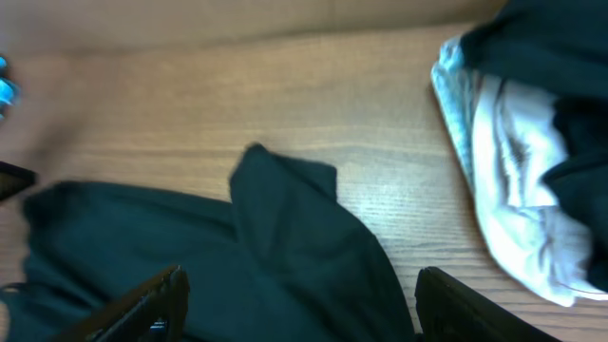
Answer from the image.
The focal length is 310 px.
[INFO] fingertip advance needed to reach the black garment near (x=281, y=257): 18.7 cm
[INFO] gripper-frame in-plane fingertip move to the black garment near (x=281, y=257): 2.2 cm to the left, then 15.0 cm down
